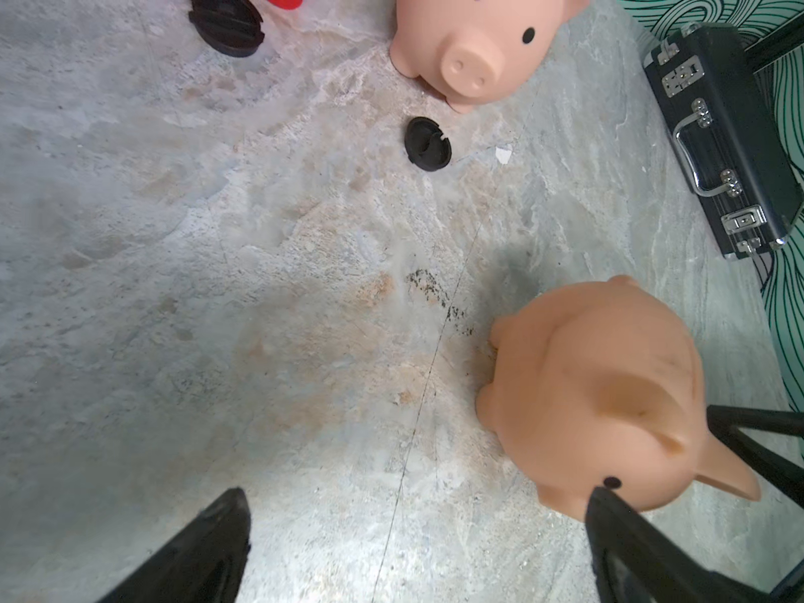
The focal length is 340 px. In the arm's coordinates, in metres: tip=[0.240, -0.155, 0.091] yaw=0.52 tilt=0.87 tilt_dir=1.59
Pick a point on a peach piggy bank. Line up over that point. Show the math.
Peach piggy bank: at (592, 403)
Going straight down, the gripper lands at: (330, 460)
Offset right in the picture ≈ 0.091 m
Offset up in the picture ≈ 0.024 m
Picture right, in the arm's axes = (cos(yaw), sin(yaw)) = (cos(0.52), sin(0.52)) = (0.868, 0.497)
Picture up, in the arm's axes = (-sin(yaw), cos(yaw)) = (-0.497, 0.868)
Move = offset right * picture right + offset up * picture up = 0.091 * (0.868, 0.497) + 0.024 * (-0.497, 0.868) = (0.067, 0.066) m
Goal = tip + move = (0.240, -0.155) + (0.067, 0.066) = (0.307, -0.089) m
Distance to move = sqrt(0.067^2 + 0.066^2) = 0.094 m
Lined up already (within 0.02 m)? 0.094 >= 0.02, so no
